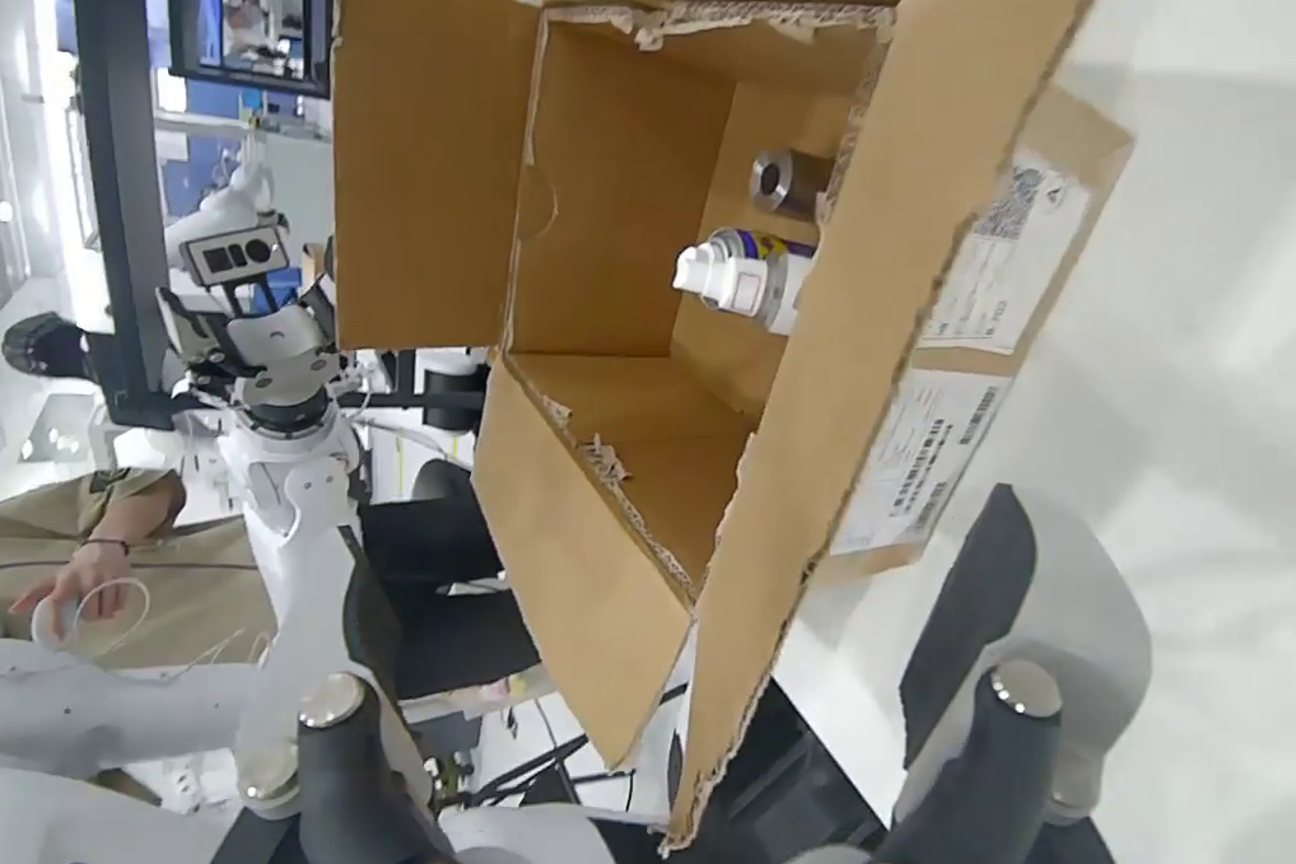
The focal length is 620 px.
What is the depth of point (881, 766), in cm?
40.6
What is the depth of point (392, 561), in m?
0.978
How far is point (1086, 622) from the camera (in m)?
0.076
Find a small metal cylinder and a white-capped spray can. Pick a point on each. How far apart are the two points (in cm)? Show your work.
Small metal cylinder: pixel (784, 178), depth ≈ 35.7 cm
White-capped spray can: pixel (740, 279), depth ≈ 34.0 cm
Gap in the image plane ≈ 7.2 cm
Depth gap = 35.7 - 34.0 = 1.7 cm
Straight-line distance = √(gap in the image plane² + depth gap²) = √(7.2² + 1.7²) = 7.4 cm
